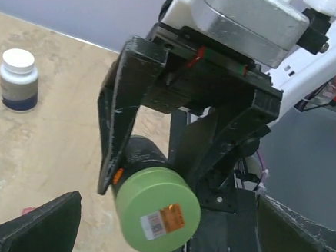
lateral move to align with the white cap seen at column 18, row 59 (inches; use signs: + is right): -8.5
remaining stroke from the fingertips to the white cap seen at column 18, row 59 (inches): 11.3
